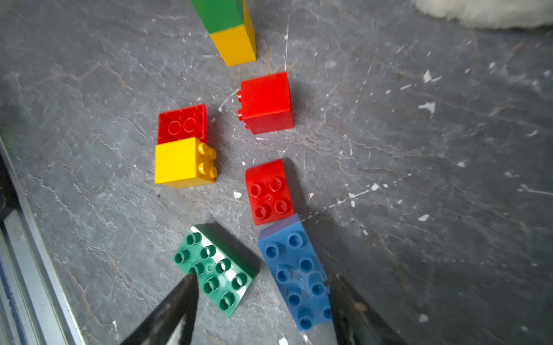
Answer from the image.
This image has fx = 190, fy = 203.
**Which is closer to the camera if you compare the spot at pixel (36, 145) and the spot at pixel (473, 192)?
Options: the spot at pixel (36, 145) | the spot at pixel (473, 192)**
the spot at pixel (473, 192)

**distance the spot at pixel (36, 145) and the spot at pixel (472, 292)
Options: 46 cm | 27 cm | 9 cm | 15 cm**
46 cm

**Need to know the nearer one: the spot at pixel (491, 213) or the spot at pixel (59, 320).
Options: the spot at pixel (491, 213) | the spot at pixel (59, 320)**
the spot at pixel (491, 213)

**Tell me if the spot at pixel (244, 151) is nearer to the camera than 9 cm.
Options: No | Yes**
No

